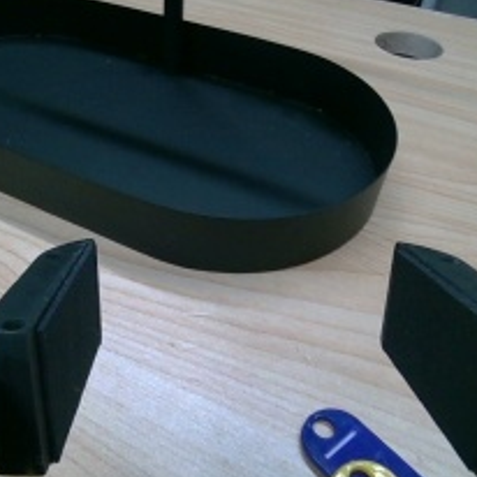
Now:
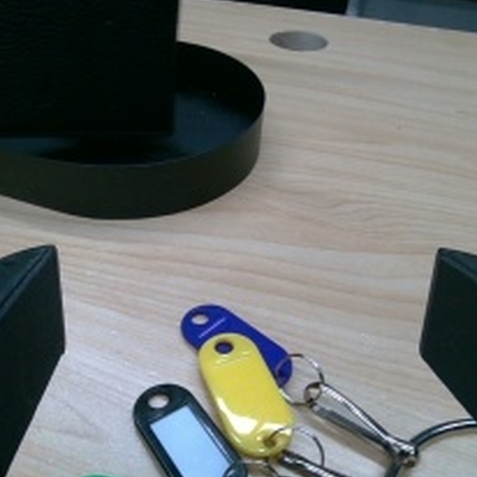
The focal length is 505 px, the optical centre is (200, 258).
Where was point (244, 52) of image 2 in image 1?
[347, 55]
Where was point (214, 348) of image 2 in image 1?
out of view
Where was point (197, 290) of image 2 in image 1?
[317, 384]
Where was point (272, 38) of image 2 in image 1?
[377, 39]
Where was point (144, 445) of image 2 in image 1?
out of view
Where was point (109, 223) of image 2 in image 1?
[206, 276]
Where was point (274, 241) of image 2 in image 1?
hidden
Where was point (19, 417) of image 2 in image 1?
on the gripper
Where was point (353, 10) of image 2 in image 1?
out of view
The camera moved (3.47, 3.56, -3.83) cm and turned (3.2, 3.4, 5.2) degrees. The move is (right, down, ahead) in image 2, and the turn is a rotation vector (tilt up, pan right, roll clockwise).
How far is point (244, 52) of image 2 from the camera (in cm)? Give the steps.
Match in image 1: (347, 55)
Lens distortion: small
Without the rotation = (347, 55) rotated by (-3.2, -3.4, -5.2) degrees = (295, 79)
Shift in x = 295 − 244 = 51 px
Pixels from centre = 295 − 200 = 95 px
Depth = (focal length × move right − pixels from centre × move ahead) / shift = (505 × 3.47 − 95 × (-3.83)) / 51 = (1752.35 − (-363.85)) / 51 = 2116.2 / 51 = 41.5 cm
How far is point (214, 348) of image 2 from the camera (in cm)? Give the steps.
Match in image 1: out of view, so can't triangulate
Depth by eye ≈ 17.9 cm
